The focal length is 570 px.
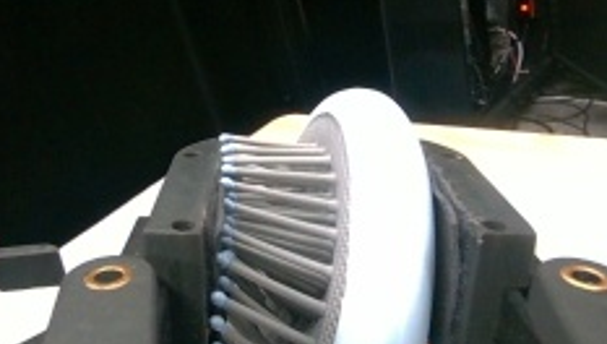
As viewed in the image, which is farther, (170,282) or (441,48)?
(441,48)

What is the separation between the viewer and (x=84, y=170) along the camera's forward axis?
1282 mm

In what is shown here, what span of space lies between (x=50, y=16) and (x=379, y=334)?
4.155 feet

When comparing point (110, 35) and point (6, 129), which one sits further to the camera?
point (110, 35)

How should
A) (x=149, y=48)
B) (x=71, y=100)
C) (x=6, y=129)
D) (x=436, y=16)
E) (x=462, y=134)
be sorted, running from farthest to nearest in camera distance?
(x=436, y=16)
(x=149, y=48)
(x=71, y=100)
(x=6, y=129)
(x=462, y=134)

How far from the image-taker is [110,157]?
133.0cm

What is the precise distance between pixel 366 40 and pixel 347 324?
4.877 feet

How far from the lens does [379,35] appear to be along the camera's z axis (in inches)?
58.24

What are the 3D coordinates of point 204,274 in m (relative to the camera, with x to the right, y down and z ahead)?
(-0.014, 0.014, 0.079)

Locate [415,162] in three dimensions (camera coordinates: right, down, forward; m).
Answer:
(0.018, -0.001, 0.094)

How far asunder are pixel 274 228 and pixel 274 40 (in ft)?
5.05

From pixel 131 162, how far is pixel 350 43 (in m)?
0.66

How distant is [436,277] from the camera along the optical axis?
89 millimetres

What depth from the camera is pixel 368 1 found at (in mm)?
1443

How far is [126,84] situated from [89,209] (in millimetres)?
310

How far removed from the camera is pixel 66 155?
1241 millimetres

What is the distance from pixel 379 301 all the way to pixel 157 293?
0.03 metres

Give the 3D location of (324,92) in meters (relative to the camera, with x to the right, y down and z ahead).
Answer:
(0.059, -0.236, 1.691)

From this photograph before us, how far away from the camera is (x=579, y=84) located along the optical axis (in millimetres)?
1843

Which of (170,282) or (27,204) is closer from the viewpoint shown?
(170,282)

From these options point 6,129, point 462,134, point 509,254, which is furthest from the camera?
point 6,129

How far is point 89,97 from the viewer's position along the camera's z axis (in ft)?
4.16

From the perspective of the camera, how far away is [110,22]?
4.192ft
